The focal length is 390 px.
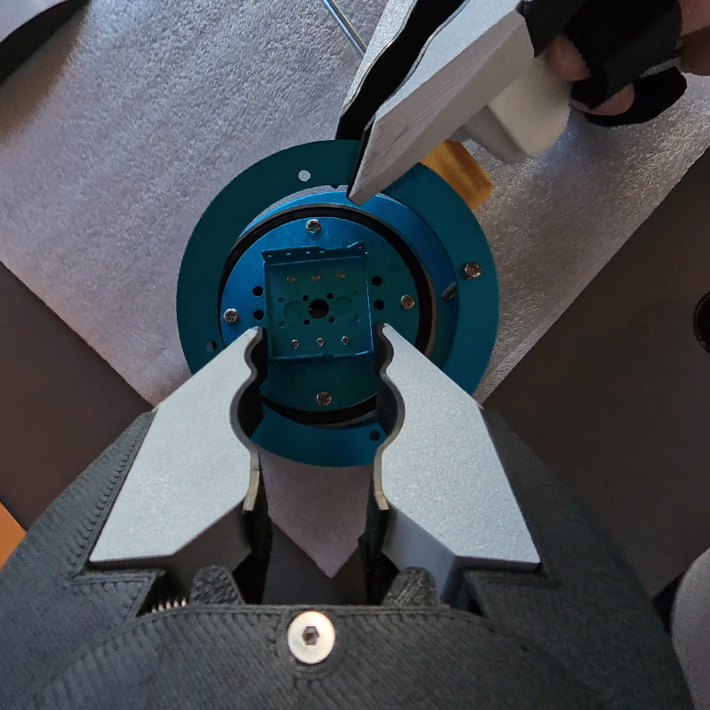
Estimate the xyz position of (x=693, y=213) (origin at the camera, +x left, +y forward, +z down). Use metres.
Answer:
(-0.157, 0.200, -0.066)

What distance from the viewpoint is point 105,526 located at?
64mm

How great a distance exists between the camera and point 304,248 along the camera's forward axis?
0.152 metres

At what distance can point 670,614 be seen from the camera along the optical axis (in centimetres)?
20.4

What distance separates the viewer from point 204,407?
9.2 centimetres

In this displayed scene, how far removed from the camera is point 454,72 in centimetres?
11.7

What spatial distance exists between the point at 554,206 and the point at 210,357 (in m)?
0.171

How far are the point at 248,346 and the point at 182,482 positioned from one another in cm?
5.1

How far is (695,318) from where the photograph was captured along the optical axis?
19.5 centimetres

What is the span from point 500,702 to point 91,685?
4.7 cm

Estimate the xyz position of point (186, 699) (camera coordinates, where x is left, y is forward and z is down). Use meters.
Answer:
(0.020, 0.042, 0.039)

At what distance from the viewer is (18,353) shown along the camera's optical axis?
17.5 centimetres

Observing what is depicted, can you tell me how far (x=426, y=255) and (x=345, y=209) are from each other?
37 millimetres

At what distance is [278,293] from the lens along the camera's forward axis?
0.154 meters

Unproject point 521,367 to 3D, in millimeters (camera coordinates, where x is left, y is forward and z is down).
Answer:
(-75, 188, 6)

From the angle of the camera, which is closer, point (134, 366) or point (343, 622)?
point (343, 622)

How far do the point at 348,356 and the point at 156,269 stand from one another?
108mm

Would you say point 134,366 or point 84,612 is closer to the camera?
point 84,612

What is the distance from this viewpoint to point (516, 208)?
19.4 centimetres

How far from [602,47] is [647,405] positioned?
0.471ft
